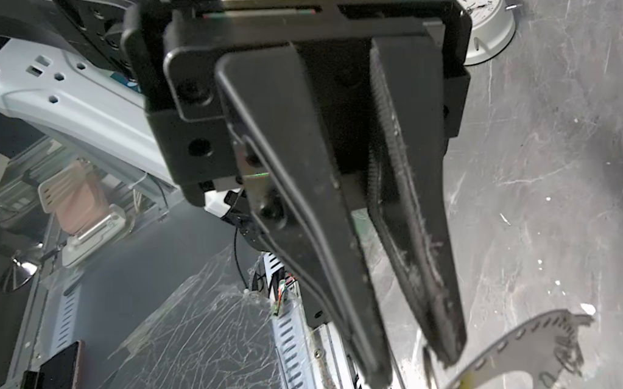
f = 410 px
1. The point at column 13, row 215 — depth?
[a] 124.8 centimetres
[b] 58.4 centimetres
a
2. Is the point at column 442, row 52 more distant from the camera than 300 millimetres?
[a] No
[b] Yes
a
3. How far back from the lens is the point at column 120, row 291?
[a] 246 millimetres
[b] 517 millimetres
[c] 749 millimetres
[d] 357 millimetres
c
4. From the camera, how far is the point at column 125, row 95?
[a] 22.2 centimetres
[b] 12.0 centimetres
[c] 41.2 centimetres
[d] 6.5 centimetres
c
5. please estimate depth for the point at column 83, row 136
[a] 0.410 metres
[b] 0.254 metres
a
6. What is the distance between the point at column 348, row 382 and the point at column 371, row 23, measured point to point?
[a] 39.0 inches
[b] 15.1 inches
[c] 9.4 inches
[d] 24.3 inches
b
